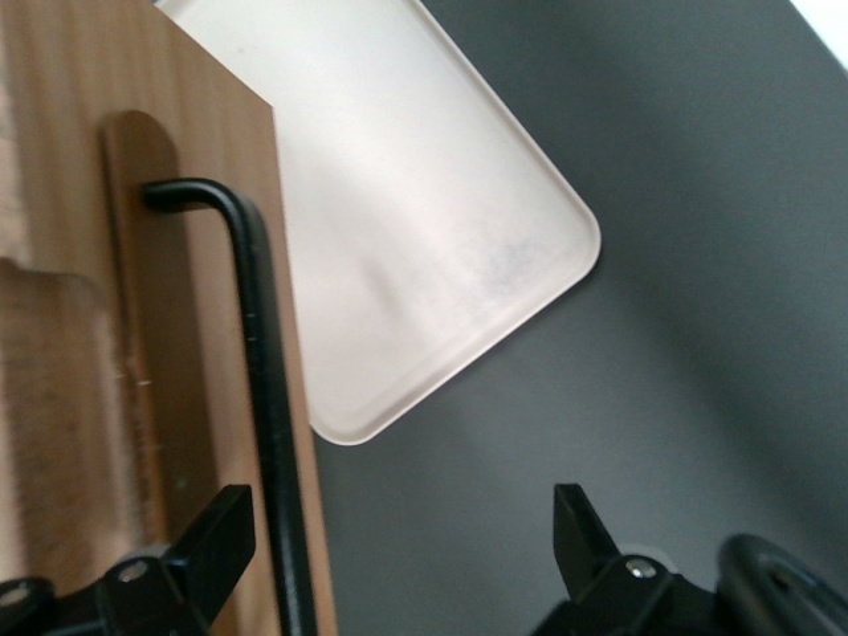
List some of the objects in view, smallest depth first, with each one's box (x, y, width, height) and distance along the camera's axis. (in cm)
- wooden box with handle: [0, 0, 337, 635], 13.4 cm
- white plastic tray: [160, 0, 440, 444], 39.1 cm

